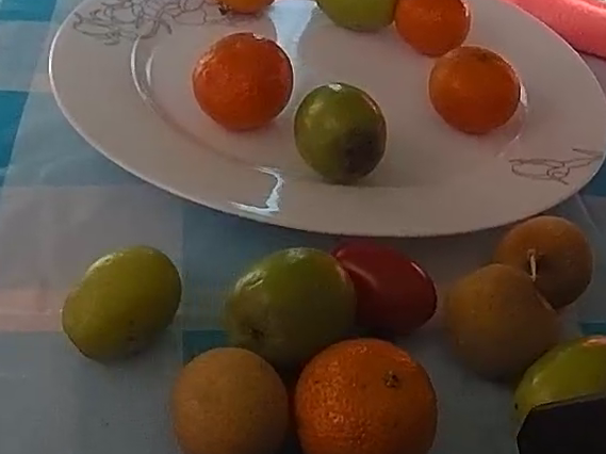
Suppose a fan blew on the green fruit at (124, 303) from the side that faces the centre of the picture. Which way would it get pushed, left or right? Left
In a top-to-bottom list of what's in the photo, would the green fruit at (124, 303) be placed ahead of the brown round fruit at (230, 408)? Yes
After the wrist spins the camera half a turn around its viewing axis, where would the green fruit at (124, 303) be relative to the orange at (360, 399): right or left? Right
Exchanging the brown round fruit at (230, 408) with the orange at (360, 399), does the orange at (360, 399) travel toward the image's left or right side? Left
